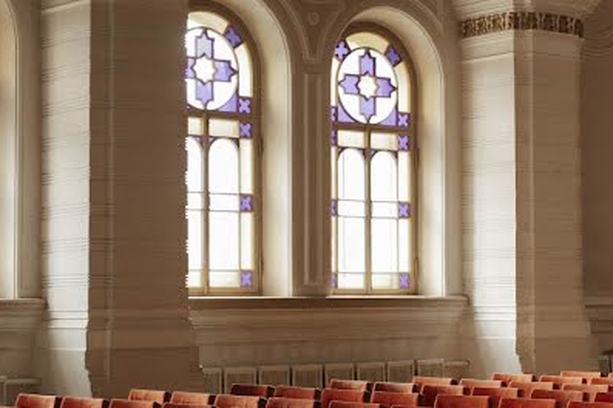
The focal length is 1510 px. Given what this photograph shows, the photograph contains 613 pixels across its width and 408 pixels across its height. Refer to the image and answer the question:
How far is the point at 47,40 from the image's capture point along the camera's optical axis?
13326 mm

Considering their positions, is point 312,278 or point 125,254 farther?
point 312,278

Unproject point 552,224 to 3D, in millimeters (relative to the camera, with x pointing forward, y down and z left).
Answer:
(15731, 219, -2574)

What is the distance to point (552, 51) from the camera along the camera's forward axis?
15.7 m

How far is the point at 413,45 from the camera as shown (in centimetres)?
1629

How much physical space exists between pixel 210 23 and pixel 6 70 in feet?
7.74

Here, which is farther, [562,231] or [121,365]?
[562,231]

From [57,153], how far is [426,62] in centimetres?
478

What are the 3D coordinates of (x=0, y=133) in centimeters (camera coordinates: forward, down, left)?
(1333, -61, 267)

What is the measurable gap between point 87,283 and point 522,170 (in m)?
5.14

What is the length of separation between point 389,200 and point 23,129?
4.43 m

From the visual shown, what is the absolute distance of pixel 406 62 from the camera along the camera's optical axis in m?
16.3

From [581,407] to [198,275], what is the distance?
6.78m

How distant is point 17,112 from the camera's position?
1325cm

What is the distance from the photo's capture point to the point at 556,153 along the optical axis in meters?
15.8

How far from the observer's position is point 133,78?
1283 cm

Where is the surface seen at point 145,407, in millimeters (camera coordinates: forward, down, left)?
(9009, 1204, 950)

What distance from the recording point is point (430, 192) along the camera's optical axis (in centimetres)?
1625

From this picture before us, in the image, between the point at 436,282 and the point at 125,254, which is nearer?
the point at 125,254

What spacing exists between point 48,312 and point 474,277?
4.93 metres

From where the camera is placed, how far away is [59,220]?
42.7ft
